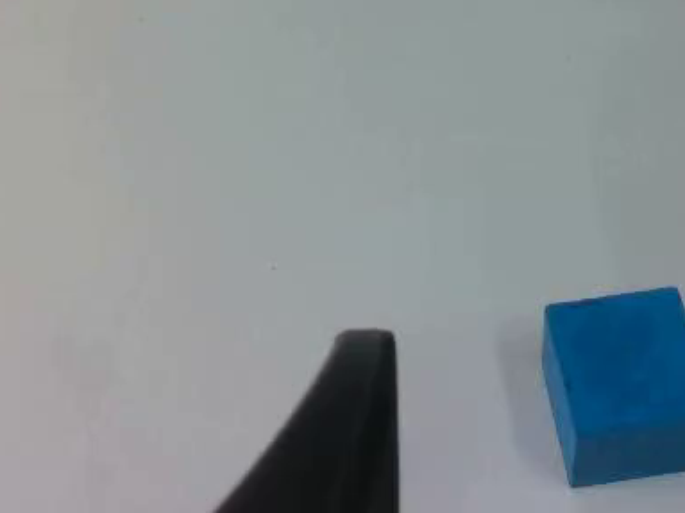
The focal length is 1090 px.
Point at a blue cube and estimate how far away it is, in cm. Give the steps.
Location: (625, 370)
Opposite edges: (615, 294), (644, 476)
Apparent size = √((644 − 615)² + (476 − 294)²) = 184 px
Physical size ≈ 6.5 cm
Depth = focal length × physical size ÷ apparent size = 1090 × 6.5 ÷ 184 = 38.5 cm
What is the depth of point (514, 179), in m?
0.49
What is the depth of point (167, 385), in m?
0.43
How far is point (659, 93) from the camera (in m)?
0.52
